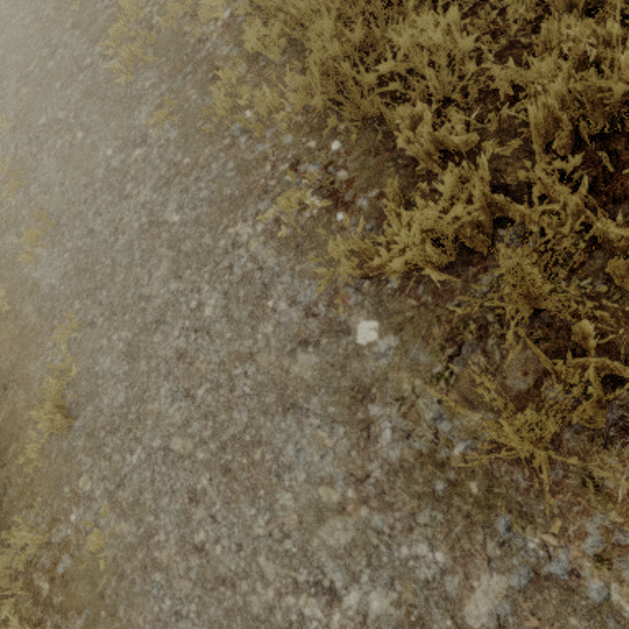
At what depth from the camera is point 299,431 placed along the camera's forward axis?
126 inches

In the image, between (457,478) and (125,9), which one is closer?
(457,478)

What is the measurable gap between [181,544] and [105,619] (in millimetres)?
771

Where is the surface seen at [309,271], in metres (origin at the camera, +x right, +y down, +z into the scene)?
(-0.04, -0.29, 3.52)

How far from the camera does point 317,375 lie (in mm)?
3255

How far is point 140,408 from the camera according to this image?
392 cm

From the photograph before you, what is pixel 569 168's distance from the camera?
2.64 meters

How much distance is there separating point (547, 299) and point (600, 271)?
350 millimetres

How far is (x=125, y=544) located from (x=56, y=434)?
4.09 ft

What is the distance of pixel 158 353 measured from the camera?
13.1ft

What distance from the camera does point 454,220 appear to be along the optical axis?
2.65 m

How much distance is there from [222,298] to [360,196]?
124 centimetres

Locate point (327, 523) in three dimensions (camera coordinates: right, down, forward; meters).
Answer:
(0.06, 1.13, 2.95)

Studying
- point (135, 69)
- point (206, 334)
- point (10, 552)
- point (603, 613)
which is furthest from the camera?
point (135, 69)

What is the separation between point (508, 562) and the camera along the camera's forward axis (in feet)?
8.17

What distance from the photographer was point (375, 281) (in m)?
3.25

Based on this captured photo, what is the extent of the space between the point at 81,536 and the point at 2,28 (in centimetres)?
829

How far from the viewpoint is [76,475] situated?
405 centimetres

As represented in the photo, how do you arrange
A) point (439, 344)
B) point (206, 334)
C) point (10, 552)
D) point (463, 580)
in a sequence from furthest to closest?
point (10, 552), point (206, 334), point (439, 344), point (463, 580)

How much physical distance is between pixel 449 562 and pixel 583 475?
29.1 inches

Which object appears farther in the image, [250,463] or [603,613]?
[250,463]

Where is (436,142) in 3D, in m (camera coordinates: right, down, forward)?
(0.74, -1.06, 3.22)

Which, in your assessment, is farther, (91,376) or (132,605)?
(91,376)
